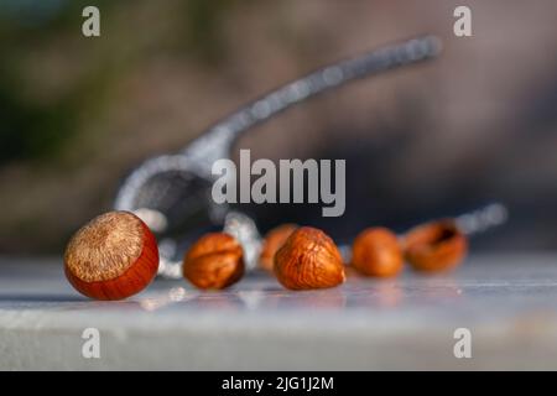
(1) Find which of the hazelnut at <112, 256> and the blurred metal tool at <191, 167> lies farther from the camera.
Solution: Between the hazelnut at <112, 256> and the blurred metal tool at <191, 167>, the object deeper in the scene is the blurred metal tool.
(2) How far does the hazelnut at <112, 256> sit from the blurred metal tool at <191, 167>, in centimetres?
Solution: Straight-line distance, the blurred metal tool at <191, 167> to the hazelnut at <112, 256>: 8.5 centimetres.
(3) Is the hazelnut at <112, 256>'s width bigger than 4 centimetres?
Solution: no
